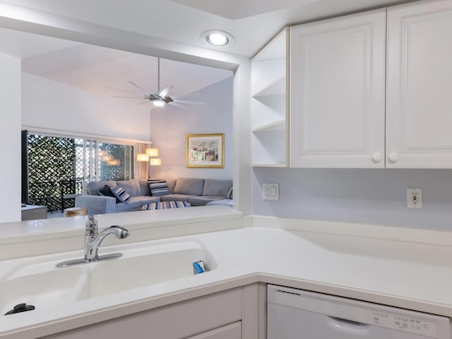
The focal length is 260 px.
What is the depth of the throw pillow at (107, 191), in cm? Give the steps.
Edge pixels: (98, 191), (112, 192)
True size ≈ 27.3 cm
Size in the image = √((112 - 98)² + (192 - 191)²) = 14 px
Depth = focal length × true size / size in the image = 260 × 27.3 / 14 = 507.0 cm
